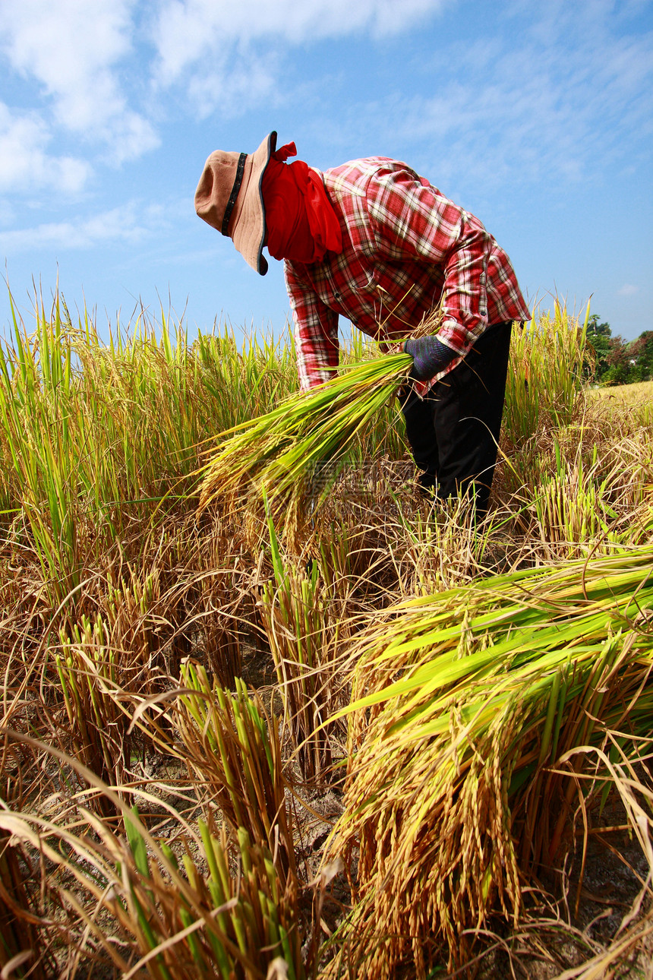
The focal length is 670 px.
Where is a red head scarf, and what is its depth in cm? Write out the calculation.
Pixel: (298, 210)
Endpoints: (279, 149), (313, 260)
Size in the image = √((313 − 279)² + (260 − 149)²) = 116 px
Real size ≈ 30.7 cm
Distance from the camera = focal length × real size / size in the image = 670 × 30.7 / 116 = 177.3 cm
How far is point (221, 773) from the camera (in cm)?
104.4
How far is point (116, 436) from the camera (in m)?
1.923
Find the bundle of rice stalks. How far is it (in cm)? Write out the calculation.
Pixel: (300, 444)
Endpoints: (200, 507), (409, 355)
Size in the image = √((409 − 200)² + (507 − 355)²) = 258 px
Real size ≈ 64.1 cm
Distance from the camera = focal length × real size / size in the image = 670 × 64.1 / 258 = 166.5 cm
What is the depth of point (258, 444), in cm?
166.7
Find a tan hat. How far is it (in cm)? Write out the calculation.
Pixel: (237, 198)
Endpoints: (233, 153), (257, 271)
Size in the image = √((257 − 233)² + (271 − 153)²) = 120 px
Real size ≈ 32.4 cm
Distance from the camera = focal length × real size / size in the image = 670 × 32.4 / 120 = 180.9 cm
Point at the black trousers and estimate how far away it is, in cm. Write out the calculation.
Pixel: (462, 422)
Endpoints: (440, 496), (496, 324)
Size in the image = √((496 − 440)² + (496 − 324)²) = 181 px
Real size ≈ 49.3 cm
Distance from the camera = focal length × real size / size in the image = 670 × 49.3 / 181 = 182.5 cm
